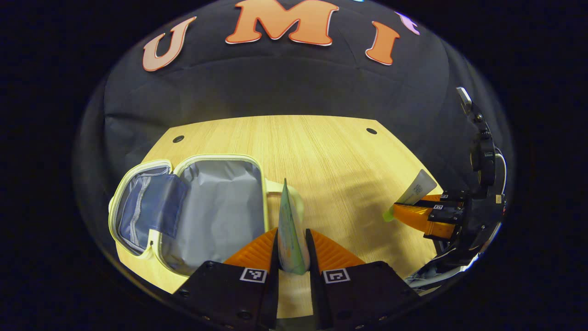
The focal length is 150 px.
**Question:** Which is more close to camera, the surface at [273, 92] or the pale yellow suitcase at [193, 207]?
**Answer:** The pale yellow suitcase at [193, 207]

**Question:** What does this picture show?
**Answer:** A fisheye view shows a gripper with orange fingers holding a thin, pointed greenish item over a wooden table with an open pale yellow case, while another orange-fingered gripper is at the right.

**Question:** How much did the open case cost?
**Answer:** The photo doesn't show its price, so I can't tell.

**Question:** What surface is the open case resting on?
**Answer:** A light wooden table

